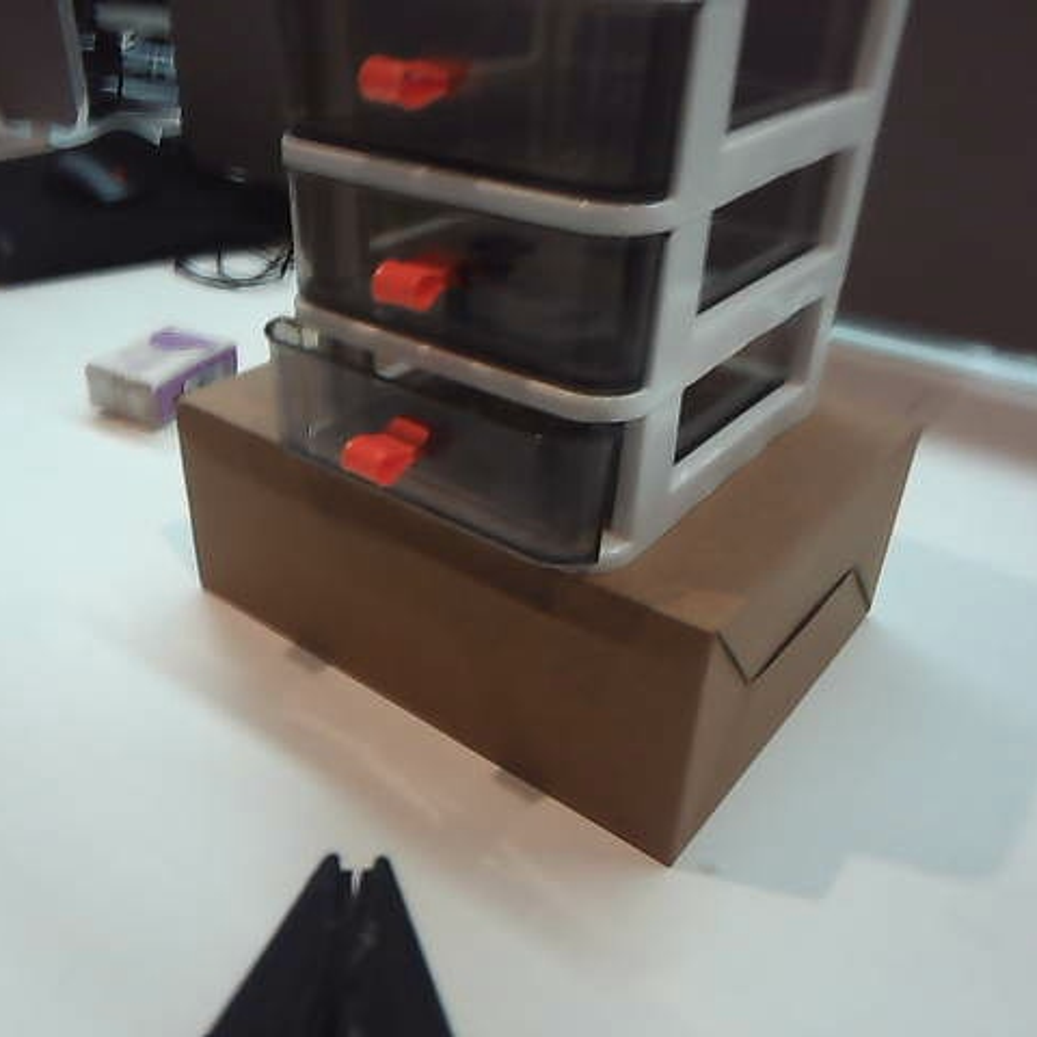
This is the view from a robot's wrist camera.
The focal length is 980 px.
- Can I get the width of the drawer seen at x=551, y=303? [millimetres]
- 38 mm
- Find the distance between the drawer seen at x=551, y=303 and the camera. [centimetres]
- 25.2 cm
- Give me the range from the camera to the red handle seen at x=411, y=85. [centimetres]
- 24.3 cm
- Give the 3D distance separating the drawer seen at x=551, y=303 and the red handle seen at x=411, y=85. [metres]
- 0.063 m
